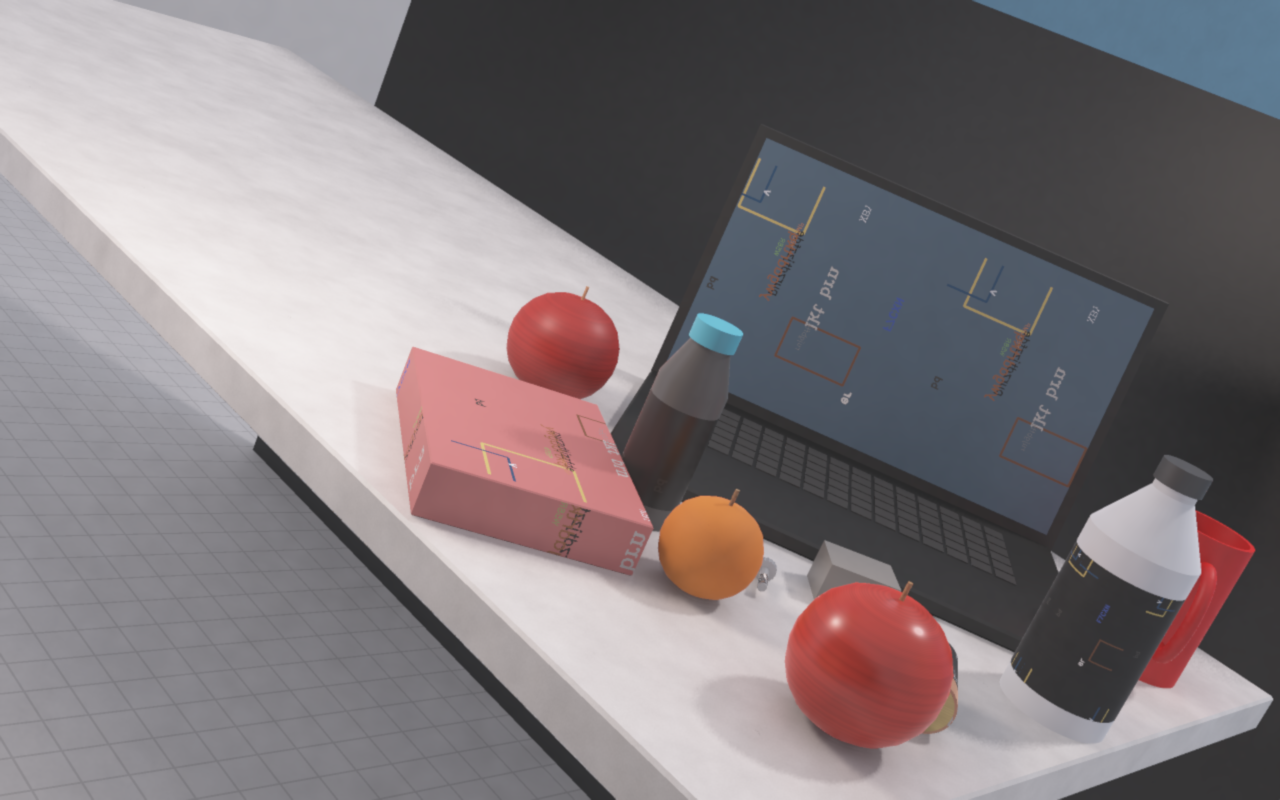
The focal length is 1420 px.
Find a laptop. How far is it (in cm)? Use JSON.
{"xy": [904, 381], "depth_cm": 115.0}
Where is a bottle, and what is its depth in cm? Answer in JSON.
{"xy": [680, 417], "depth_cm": 84.8}
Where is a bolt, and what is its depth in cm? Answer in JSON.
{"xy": [766, 573], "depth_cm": 85.6}
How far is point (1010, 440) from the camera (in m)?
1.147
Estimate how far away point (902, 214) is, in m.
1.142
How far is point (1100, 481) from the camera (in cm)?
135.0
